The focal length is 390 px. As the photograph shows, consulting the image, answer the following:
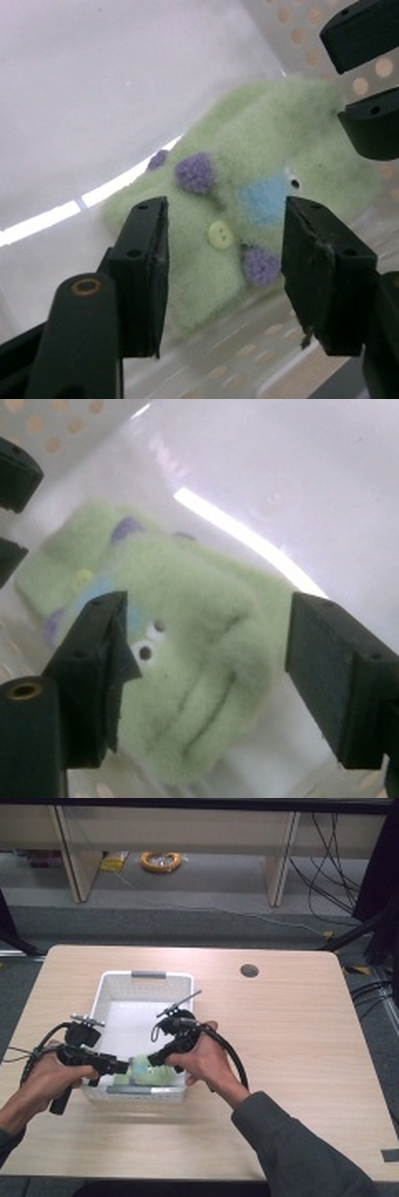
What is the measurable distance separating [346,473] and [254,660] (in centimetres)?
11.3

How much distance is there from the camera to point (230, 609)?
11.7cm

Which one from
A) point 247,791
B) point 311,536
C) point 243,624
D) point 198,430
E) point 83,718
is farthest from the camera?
point 198,430

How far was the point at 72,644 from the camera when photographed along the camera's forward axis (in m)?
0.072

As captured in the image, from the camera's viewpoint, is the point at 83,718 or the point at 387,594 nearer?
the point at 83,718

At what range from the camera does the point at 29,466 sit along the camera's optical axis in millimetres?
129

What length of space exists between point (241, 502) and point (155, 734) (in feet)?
0.378

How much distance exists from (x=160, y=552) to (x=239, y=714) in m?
0.058

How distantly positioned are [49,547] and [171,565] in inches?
2.43

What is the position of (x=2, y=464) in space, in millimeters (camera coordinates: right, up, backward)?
(-66, 45, -126)

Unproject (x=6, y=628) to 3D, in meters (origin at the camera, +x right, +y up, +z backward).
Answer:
(-0.095, -0.015, -0.186)

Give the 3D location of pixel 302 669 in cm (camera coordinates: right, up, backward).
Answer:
(2.6, -1.8, -10.0)

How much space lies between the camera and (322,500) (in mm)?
180

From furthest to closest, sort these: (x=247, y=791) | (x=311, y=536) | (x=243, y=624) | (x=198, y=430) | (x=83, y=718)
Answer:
(x=198, y=430), (x=311, y=536), (x=247, y=791), (x=243, y=624), (x=83, y=718)

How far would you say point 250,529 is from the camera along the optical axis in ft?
0.602

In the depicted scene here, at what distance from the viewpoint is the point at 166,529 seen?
0.192 m

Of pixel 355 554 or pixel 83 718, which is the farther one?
pixel 355 554

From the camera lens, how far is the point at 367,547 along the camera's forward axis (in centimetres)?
17.1

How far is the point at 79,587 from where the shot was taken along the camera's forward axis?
15.0 centimetres

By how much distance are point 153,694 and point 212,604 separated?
0.119ft

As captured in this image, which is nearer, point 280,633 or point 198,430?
point 280,633

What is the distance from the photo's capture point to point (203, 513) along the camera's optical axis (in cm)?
19.1

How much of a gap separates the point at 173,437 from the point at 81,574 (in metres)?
0.098
